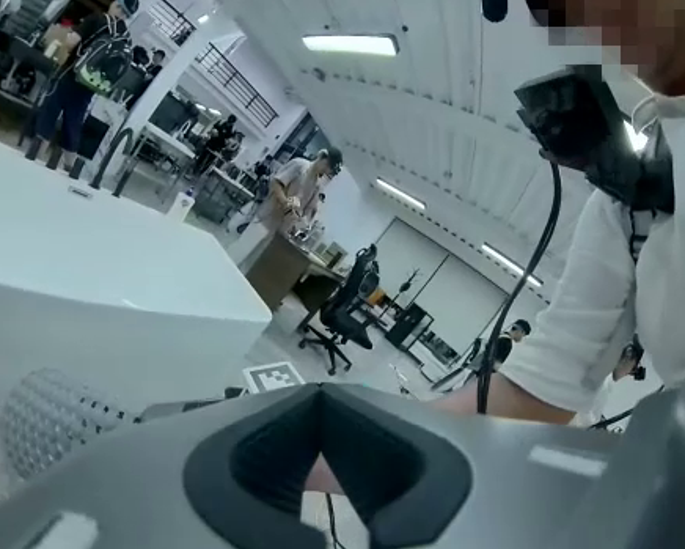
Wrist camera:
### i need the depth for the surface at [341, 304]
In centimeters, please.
223.5

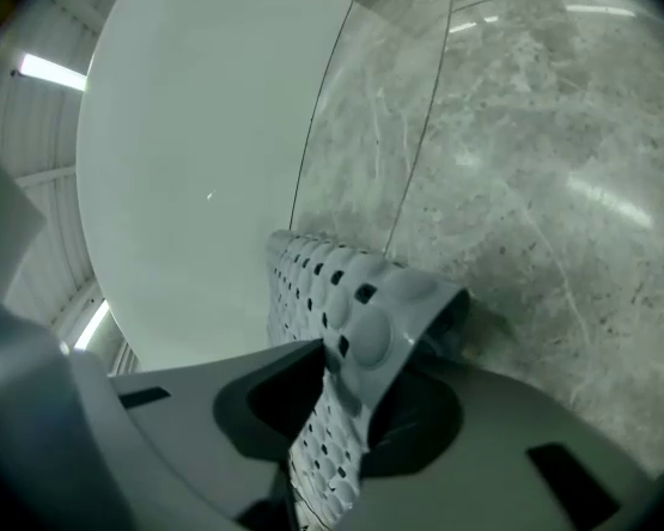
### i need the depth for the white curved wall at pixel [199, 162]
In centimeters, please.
30.0

